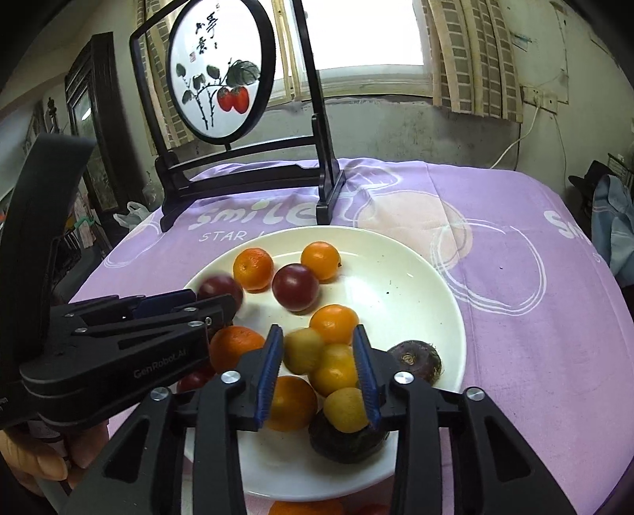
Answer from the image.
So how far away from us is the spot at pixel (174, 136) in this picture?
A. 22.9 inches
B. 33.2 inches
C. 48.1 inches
B.
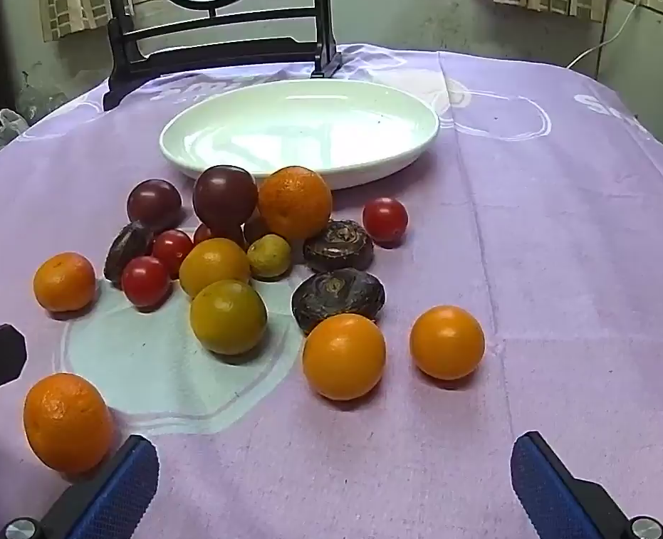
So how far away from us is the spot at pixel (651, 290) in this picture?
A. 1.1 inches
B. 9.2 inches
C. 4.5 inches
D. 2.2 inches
B.
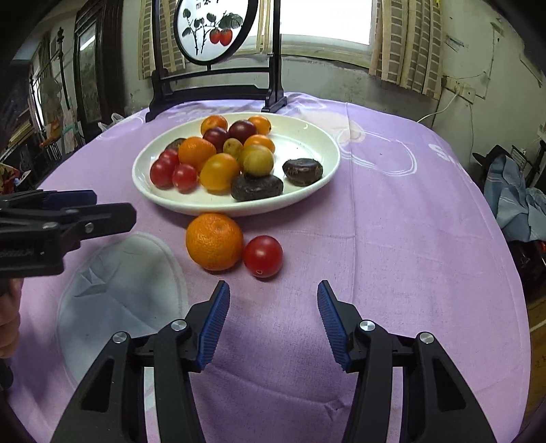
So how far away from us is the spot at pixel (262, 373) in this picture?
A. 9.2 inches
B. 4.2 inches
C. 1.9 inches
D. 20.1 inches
B.
